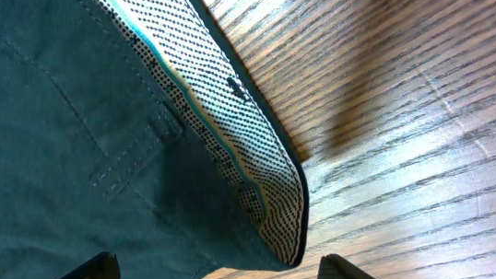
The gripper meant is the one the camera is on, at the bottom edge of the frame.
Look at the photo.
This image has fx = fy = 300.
<question>Which way is the dark fabric near (71, 175) from the fingertips, left or right, and how far? Give it in meters.</question>
<answer>left by 0.073</answer>
<question>How far must the jaws travel forward to reach the level of the dark fabric near (71, 175)? Give it in meters.</question>
<answer>0.059</answer>
<question>How big a vertical shift, in the gripper frame, aims the gripper at the dark fabric near (71, 175)? Give it in meters.</question>
<answer>up by 0.003</answer>
